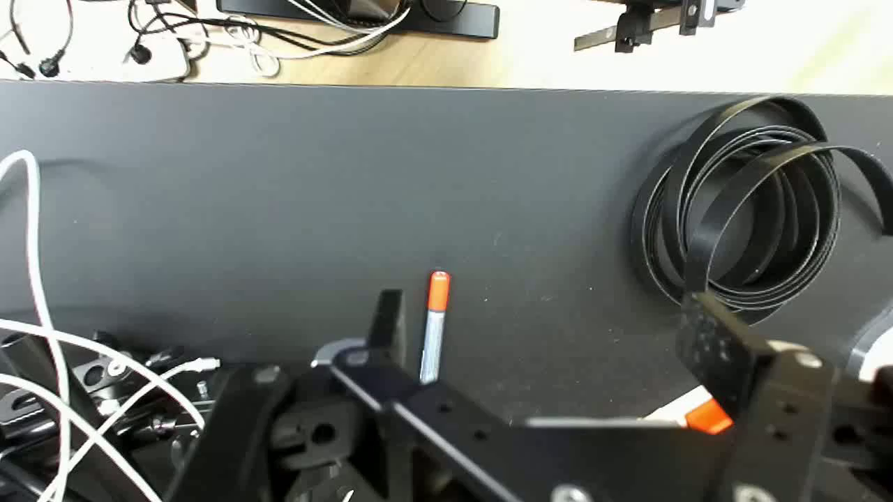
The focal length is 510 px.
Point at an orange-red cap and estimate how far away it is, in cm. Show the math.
Position in the image: (438, 293)
Edge pixels: (437, 310), (441, 271)
Span in the image = sqrt((441 - 437)^2 + (310 - 271)^2) = 39 px
Actual span ≈ 4.1 cm
Depth = focal length * actual span / span in the image = 510 * 4.1 / 39 = 53.6 cm
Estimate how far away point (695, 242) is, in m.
0.508
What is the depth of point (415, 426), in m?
0.088
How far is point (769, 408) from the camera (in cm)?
9.2
